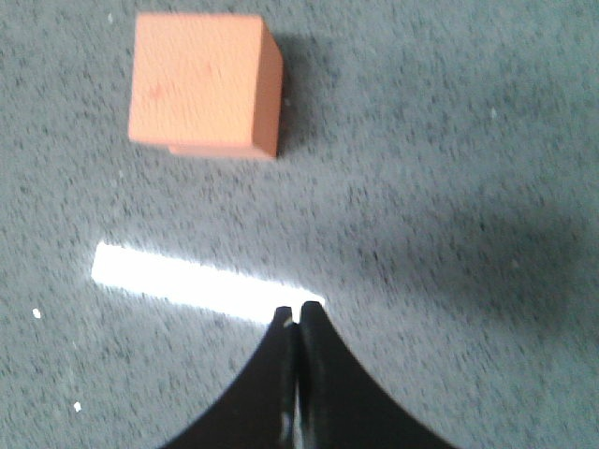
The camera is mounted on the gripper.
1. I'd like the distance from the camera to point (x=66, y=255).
28.5 centimetres.
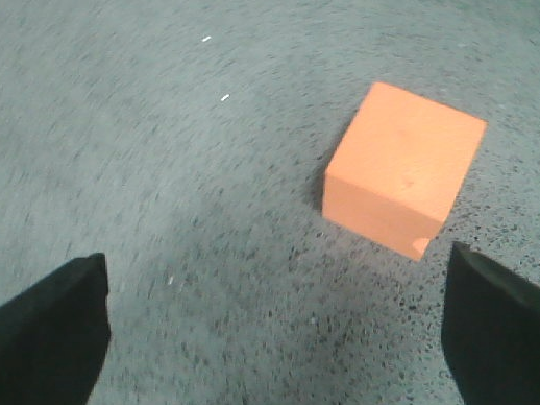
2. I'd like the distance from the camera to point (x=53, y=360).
8.4 centimetres.
